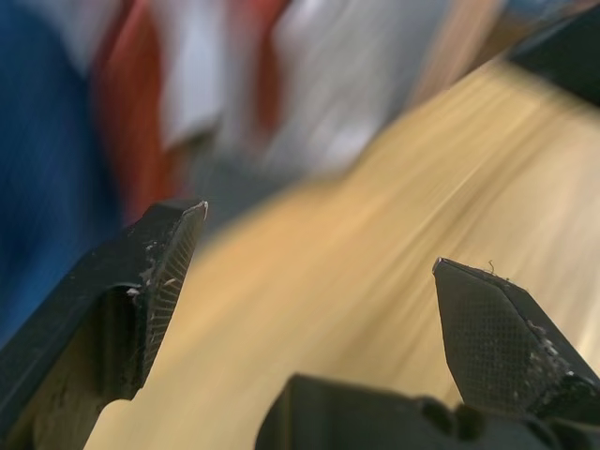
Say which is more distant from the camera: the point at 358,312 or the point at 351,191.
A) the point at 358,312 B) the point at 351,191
B) the point at 351,191
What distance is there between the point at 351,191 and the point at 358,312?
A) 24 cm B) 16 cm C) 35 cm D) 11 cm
D) 11 cm
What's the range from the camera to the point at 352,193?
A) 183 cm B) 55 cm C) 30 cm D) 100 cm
C) 30 cm
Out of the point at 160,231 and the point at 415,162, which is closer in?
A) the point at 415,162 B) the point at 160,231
B) the point at 160,231
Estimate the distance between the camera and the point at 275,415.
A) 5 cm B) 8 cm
A) 5 cm
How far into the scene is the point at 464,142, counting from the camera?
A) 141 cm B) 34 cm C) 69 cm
B) 34 cm
